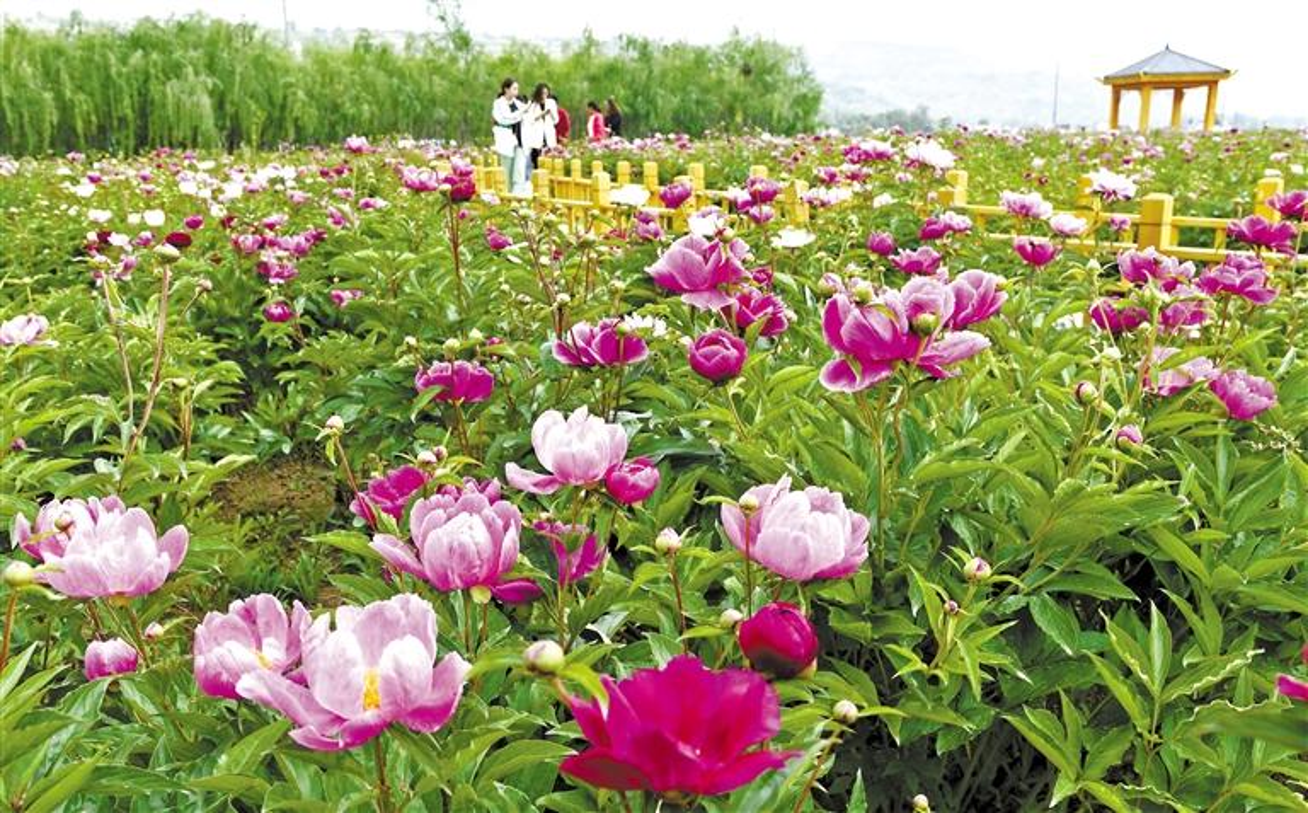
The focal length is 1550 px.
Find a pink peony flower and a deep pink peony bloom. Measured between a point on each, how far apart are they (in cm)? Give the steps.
Pink peony flower: at (365, 675), depth ≈ 97.0 cm
Deep pink peony bloom: at (678, 732), depth ≈ 94.9 cm
Difference across the image ≈ 19.8 cm
Depth difference = 97.0 − 94.9 = 2.1 cm
Total distance = √(difference across the image² + depth difference²) = √(19.8² + 2.1²) = 19.9 cm
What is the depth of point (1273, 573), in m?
1.095
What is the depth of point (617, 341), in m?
1.135
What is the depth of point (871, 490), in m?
1.103
